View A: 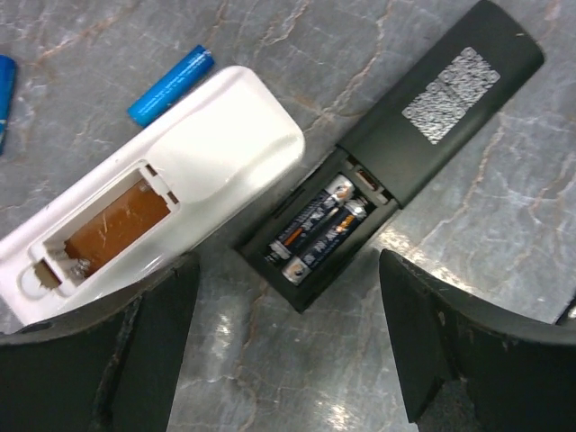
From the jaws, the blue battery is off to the left as seen in the photo.
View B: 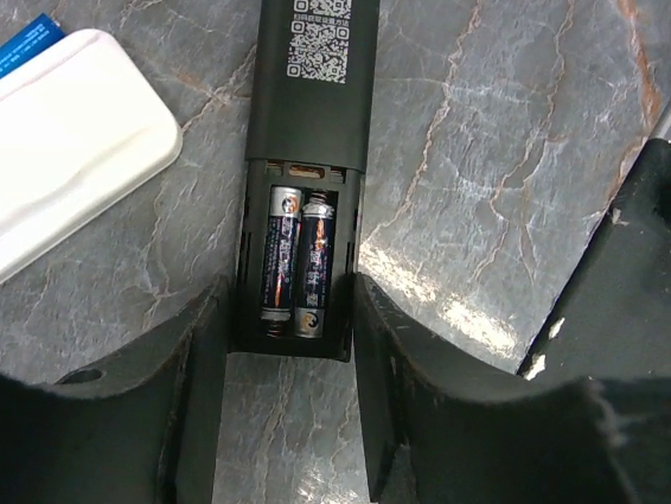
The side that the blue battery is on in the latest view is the left.
